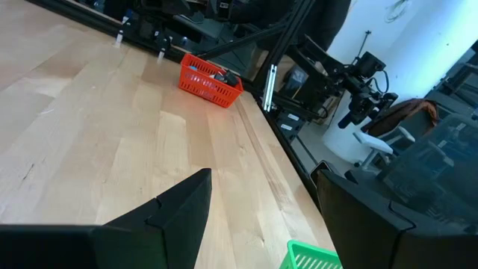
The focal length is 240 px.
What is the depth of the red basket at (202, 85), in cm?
54.0
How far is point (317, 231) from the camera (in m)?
0.380
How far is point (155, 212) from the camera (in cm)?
6.5
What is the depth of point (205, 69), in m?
0.646
